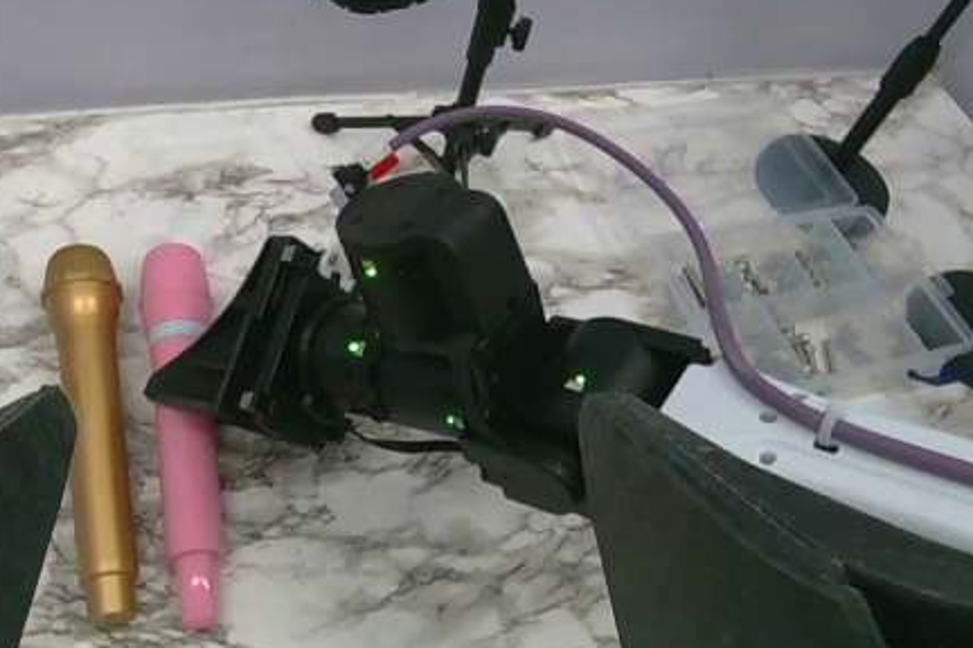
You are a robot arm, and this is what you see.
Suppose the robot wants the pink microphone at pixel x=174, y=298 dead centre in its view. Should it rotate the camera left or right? Left
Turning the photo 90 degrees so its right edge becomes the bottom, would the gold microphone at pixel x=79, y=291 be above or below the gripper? Above
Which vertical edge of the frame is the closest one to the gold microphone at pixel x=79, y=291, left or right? Left
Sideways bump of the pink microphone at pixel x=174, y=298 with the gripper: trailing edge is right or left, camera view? Right
